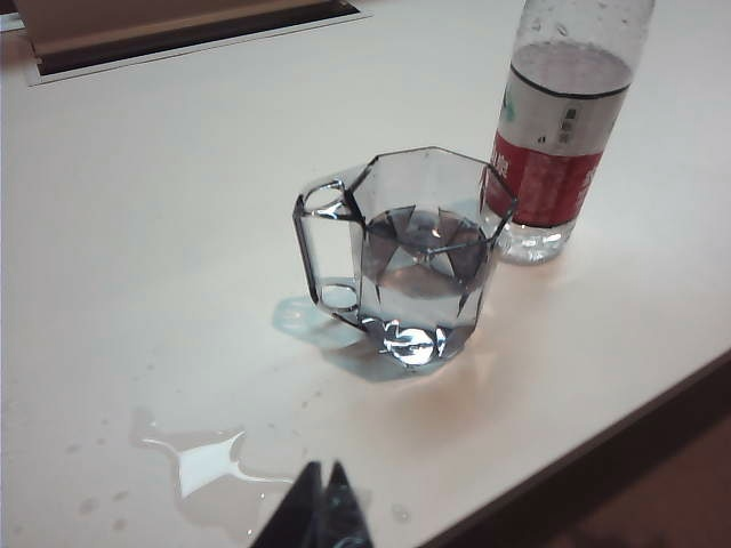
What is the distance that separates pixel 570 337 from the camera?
0.319 meters

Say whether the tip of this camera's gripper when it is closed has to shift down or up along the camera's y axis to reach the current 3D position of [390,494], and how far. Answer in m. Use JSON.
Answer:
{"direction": "down", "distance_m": 0.069}

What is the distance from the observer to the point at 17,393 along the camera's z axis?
285 millimetres

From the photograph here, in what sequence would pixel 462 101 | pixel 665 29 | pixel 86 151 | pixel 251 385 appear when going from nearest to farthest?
pixel 251 385
pixel 86 151
pixel 462 101
pixel 665 29

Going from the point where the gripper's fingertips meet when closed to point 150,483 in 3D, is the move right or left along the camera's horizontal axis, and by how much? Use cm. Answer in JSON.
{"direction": "left", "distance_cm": 10.0}

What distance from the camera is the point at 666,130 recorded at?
483 mm

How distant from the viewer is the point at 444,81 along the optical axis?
54.1 cm

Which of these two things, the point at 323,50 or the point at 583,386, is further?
the point at 323,50

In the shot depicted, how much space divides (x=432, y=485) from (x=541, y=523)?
5.9 centimetres

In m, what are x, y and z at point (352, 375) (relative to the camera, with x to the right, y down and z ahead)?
(-0.013, 0.057, 0.298)

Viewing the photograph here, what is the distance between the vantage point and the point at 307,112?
0.494 m

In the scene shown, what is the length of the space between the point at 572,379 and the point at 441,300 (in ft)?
0.317

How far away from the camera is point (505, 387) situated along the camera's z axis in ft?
0.963

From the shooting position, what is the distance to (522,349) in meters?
0.312

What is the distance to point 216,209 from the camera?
0.394m

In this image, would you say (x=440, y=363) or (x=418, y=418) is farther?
(x=440, y=363)

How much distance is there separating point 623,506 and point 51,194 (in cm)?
43.9

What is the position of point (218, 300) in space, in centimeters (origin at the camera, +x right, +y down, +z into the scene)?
(-10.0, 1.6, 33.3)

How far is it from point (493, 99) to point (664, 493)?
1.244ft

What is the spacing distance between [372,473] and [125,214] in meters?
0.268

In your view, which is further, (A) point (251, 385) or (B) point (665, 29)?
(B) point (665, 29)

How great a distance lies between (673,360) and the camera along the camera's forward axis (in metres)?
0.309

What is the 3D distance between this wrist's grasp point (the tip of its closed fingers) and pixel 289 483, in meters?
0.176

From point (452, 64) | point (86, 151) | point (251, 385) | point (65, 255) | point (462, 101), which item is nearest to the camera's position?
point (251, 385)

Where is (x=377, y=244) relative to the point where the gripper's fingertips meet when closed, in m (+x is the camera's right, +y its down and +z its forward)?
(0.010, -0.053, 0.152)

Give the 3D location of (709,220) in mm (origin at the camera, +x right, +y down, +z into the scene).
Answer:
(254, -41, 396)

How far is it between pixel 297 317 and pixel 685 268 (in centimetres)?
26.8
